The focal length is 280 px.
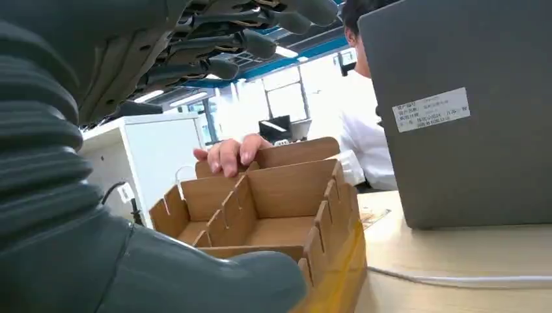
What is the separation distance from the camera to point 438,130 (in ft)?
0.897

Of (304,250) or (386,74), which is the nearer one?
(304,250)

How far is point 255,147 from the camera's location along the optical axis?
0.985ft

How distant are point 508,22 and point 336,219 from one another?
8.34 inches

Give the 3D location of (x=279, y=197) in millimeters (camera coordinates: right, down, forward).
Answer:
(-3, 35, 275)

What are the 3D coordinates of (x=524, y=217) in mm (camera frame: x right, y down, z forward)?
(241, 56, 277)

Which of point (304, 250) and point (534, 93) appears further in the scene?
point (534, 93)

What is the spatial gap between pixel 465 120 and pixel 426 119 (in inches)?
1.34

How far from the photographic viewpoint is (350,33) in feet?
2.609

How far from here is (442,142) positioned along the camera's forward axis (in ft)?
0.909

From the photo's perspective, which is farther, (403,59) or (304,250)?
(403,59)

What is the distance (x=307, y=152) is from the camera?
0.894ft

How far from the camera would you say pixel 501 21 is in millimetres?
226

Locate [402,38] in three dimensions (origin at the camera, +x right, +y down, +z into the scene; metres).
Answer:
(0.109, -0.112, 0.254)

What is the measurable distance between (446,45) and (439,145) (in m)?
0.093

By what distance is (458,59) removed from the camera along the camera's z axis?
245 mm

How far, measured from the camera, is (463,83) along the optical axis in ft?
0.824

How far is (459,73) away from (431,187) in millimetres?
118

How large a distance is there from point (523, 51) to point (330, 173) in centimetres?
18.7

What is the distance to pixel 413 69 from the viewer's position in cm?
26.0

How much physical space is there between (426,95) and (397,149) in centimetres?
6.1
